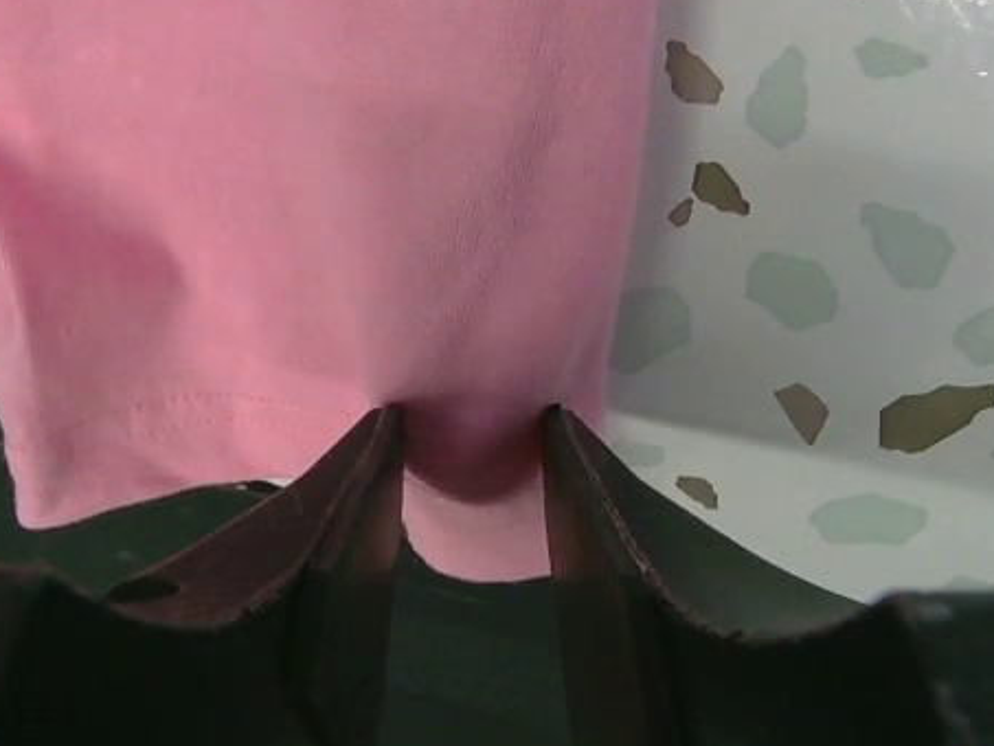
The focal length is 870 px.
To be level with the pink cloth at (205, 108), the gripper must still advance 1 inch.
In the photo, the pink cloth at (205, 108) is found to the left of the gripper.
